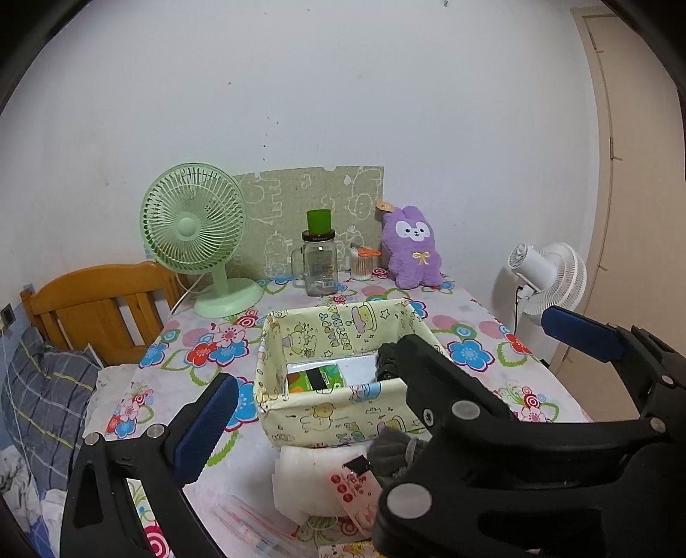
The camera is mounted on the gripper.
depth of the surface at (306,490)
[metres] 0.192 m
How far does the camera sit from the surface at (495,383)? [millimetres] 328 mm
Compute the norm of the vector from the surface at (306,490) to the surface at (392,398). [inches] 4.7 in
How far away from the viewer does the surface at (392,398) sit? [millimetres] 234 mm
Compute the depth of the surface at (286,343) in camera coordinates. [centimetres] 35.6 cm
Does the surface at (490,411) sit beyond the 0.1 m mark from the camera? no
